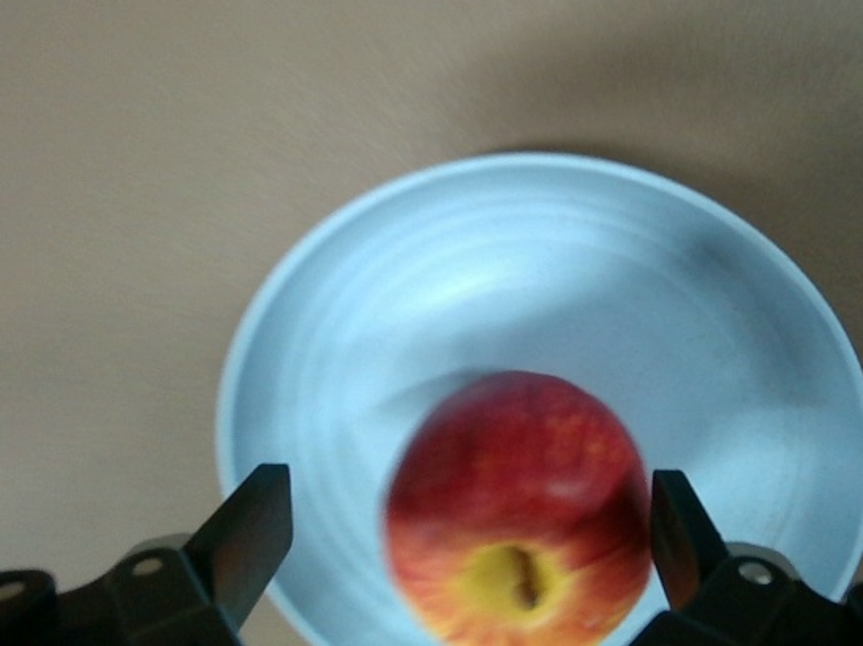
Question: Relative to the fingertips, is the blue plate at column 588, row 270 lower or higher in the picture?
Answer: higher

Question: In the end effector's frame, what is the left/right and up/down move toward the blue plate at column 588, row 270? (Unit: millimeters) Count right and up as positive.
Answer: (35, 60)

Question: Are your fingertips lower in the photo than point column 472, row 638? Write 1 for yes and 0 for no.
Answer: 0

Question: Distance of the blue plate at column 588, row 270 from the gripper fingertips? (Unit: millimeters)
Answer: 77

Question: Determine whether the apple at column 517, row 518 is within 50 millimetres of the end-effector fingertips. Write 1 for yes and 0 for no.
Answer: 1

